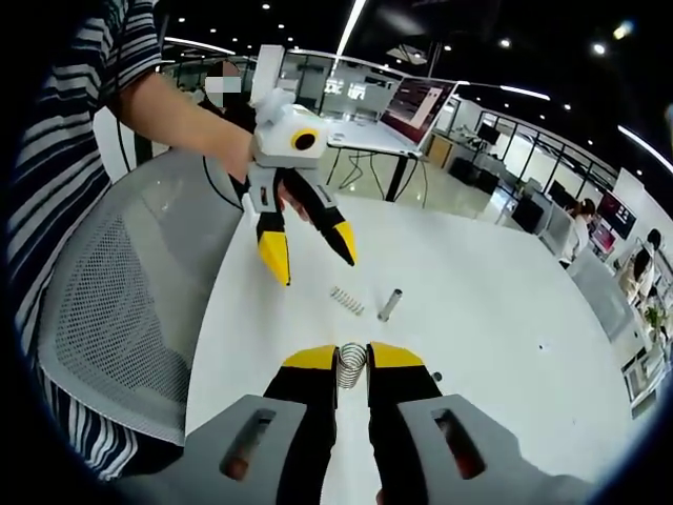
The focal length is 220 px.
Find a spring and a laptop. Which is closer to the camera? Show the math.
Spring: at (338, 294), depth: about 31.8 cm
Laptop: at (410, 116), depth: about 58.5 cm
Compare the depths: 31.8 < 58.5
Closer to the camera: spring
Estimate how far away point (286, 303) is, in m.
0.286
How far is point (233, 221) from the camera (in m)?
0.391
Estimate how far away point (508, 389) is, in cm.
22.2
